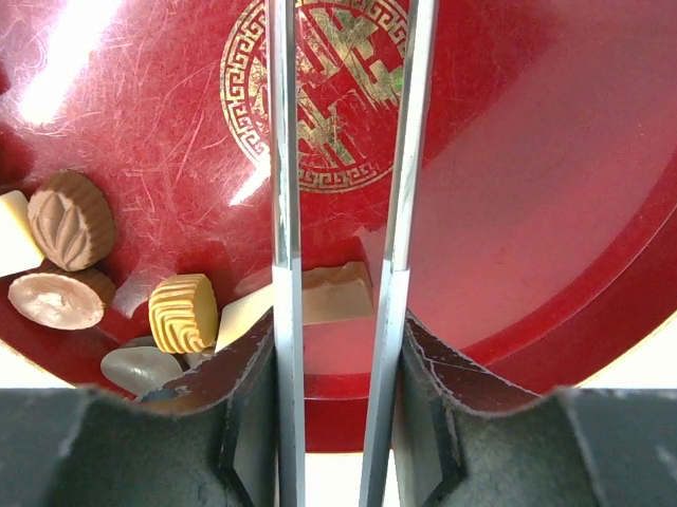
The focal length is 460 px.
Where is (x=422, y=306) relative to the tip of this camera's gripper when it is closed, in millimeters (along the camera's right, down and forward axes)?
(36, 5, 45)

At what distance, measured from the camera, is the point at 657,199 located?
0.17 metres

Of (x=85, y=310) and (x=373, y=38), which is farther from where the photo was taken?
(x=85, y=310)

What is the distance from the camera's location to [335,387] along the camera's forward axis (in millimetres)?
213

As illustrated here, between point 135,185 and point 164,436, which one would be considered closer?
point 164,436

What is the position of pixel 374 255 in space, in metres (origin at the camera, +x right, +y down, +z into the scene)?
(0.014, 0.001, 0.181)

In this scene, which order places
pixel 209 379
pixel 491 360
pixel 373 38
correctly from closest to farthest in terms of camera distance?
pixel 209 379
pixel 373 38
pixel 491 360

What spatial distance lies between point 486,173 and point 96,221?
0.465 feet

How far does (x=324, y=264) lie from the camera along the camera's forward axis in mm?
182

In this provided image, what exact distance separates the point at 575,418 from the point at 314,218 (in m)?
0.15

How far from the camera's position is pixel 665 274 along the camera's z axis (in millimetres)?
171

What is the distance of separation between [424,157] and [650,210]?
0.09 meters

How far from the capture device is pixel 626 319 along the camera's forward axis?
0.18 m

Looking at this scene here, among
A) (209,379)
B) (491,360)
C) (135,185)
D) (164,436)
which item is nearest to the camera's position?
(164,436)

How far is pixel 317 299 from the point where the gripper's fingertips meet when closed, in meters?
0.02

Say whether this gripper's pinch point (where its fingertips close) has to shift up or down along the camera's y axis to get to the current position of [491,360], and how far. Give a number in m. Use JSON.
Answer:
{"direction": "down", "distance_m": 0.032}

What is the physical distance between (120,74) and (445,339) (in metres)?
0.16

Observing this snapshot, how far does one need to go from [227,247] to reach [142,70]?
6.8 centimetres

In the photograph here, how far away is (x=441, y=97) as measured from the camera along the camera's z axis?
15.4cm

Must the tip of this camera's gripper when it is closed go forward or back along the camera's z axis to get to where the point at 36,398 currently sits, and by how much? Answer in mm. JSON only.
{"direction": "back", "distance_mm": 115}

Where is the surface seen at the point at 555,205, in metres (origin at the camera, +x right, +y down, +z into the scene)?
(0.083, -0.018, 0.174)

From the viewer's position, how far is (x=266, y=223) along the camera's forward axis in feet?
0.57

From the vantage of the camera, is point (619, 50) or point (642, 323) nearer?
point (619, 50)

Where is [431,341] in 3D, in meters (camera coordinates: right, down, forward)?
(0.021, 0.020, 0.103)

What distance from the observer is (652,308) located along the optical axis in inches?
6.75

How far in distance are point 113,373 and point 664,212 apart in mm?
226

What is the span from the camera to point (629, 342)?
0.571ft
